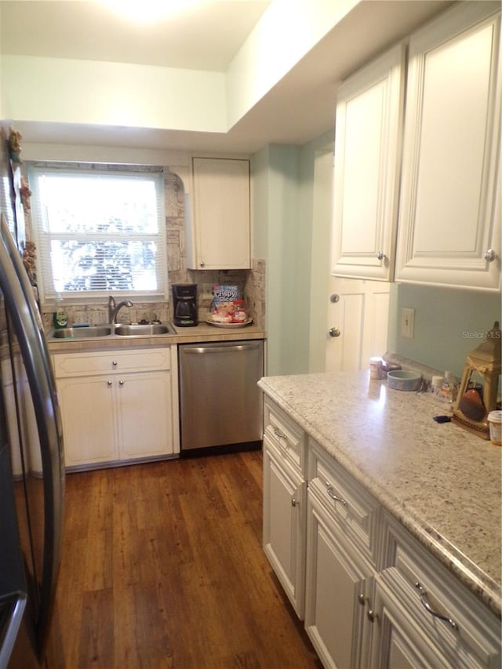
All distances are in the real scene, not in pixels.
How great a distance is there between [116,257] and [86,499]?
5.78 feet

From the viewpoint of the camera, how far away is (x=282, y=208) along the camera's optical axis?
2.93 meters

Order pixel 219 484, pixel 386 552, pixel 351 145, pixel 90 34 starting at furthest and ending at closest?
pixel 219 484 → pixel 90 34 → pixel 351 145 → pixel 386 552

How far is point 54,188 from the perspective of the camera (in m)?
3.15

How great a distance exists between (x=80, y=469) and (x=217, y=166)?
2.36m

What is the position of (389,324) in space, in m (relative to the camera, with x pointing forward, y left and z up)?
(2.00, -0.64, 0.05)

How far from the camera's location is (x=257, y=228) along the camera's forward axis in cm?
318

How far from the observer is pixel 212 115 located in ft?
8.52

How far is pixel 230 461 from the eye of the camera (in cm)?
310

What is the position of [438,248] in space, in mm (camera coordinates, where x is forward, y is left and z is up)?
(1285, -558, 257)

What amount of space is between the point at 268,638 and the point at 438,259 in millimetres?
1539

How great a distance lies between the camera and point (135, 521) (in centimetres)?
240

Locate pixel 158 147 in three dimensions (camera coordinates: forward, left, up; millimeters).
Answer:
(2988, 644, 1299)

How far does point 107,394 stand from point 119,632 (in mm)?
1484

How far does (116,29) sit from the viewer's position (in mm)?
2045

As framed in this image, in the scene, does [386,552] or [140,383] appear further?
[140,383]

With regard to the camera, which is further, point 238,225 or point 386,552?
point 238,225

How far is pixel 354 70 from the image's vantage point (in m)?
1.67

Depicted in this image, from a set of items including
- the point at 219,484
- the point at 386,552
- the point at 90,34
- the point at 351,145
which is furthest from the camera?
the point at 219,484

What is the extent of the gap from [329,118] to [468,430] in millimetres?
1756

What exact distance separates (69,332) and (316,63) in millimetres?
2407

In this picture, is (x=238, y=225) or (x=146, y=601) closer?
(x=146, y=601)

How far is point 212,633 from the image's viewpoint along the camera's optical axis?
5.58 feet
